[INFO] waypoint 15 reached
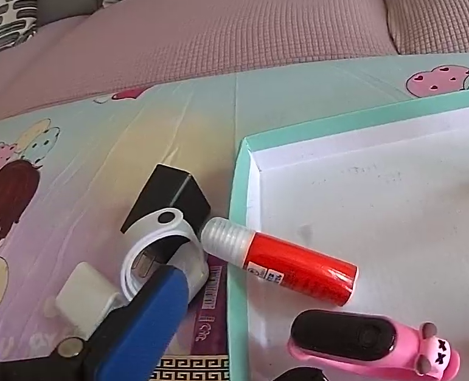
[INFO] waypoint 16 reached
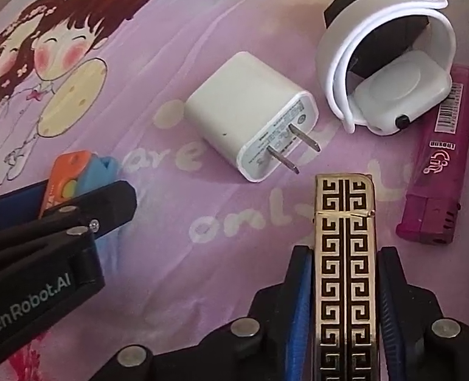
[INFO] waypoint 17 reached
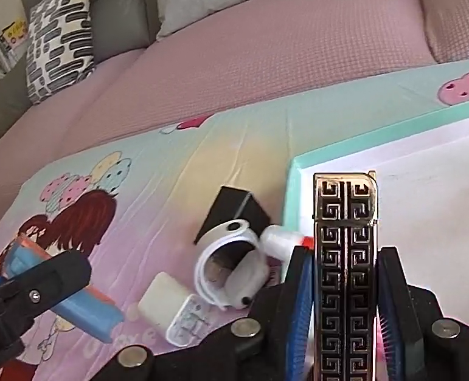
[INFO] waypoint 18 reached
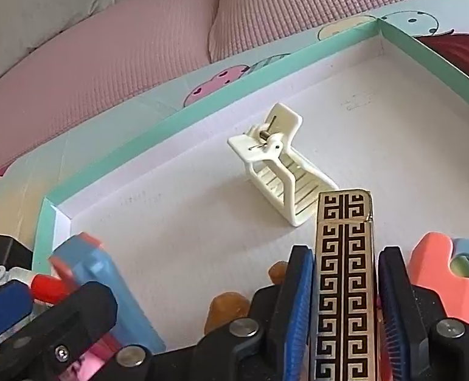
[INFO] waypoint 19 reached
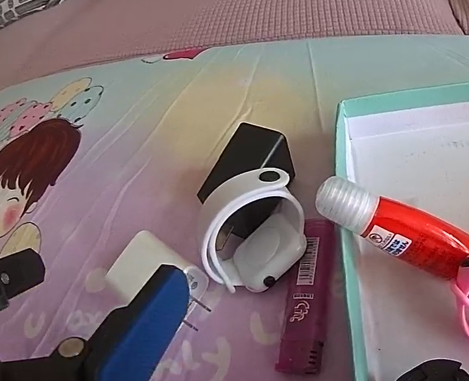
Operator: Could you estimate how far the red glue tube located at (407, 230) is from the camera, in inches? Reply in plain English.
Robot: That's 5.4 in.
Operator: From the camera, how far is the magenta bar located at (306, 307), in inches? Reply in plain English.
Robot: 6.4 in, roughly.
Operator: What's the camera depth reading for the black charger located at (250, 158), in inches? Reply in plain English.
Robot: Its depth is about 7.7 in.
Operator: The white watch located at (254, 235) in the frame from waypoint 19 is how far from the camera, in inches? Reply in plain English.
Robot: I'd estimate 7.7 in.
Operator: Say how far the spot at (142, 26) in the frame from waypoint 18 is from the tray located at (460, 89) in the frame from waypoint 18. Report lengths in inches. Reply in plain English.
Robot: Roughly 19.5 in.
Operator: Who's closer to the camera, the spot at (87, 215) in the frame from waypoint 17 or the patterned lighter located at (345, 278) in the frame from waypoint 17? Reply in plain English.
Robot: Should be the patterned lighter located at (345, 278) in the frame from waypoint 17.
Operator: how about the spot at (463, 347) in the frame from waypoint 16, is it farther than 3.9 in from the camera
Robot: no
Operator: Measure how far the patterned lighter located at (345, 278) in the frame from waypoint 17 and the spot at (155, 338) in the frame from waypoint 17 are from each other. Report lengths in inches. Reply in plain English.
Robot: Looks like 8.3 in.
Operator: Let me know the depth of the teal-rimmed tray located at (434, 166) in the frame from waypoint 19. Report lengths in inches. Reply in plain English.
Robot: Maybe 7.5 in.
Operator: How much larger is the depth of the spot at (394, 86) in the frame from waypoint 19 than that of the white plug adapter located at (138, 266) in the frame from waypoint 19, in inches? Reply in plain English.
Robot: The spot at (394, 86) in the frame from waypoint 19 sits 2.1 in further back.
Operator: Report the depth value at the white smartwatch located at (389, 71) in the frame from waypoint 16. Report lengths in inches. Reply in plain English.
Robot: About 5.5 in.
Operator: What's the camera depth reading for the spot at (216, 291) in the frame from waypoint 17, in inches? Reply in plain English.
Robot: Its depth is about 10.2 in.
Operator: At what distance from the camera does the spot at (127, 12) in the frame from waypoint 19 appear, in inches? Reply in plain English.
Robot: Around 22.5 in.
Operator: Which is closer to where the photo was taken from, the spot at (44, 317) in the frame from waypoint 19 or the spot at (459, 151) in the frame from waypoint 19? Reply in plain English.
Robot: The spot at (459, 151) in the frame from waypoint 19 is in front.
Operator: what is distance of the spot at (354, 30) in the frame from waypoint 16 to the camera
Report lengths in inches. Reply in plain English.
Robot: Close to 4.4 in.
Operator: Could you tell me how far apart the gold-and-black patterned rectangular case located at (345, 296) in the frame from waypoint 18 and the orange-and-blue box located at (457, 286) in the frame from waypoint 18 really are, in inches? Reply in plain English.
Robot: That's roughly 1.9 in.
